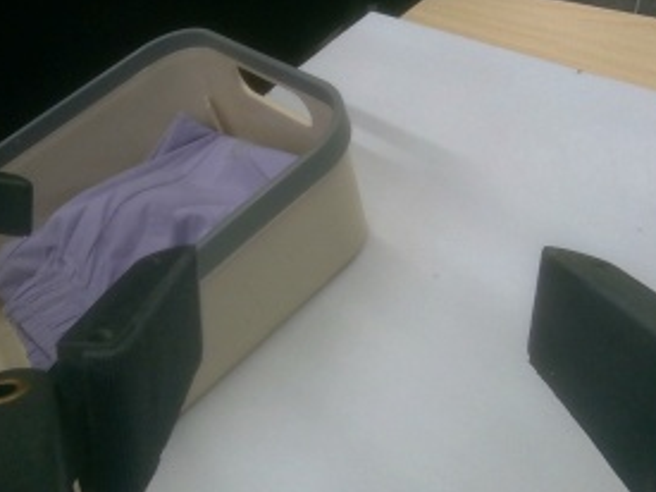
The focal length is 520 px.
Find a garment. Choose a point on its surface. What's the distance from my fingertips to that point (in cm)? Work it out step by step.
Where the fingertips would meet: at (359, 273), depth ≈ 11.2 cm
Garment: at (161, 204), depth ≈ 33.5 cm
Forward = object depth - fingertip depth = 33.5 - 11.2 = 22.3 cm
Right of the fingertips ≈ -11.1 cm
Down from the fingertips ≈ -3.2 cm
Total distance = √(forward² + right² + down²) = √(22.3² + (-11.1)² + (-3.2)²) = 25.1 cm
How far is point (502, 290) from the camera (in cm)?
25.8
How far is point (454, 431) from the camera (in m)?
0.224
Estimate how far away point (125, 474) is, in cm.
6.3
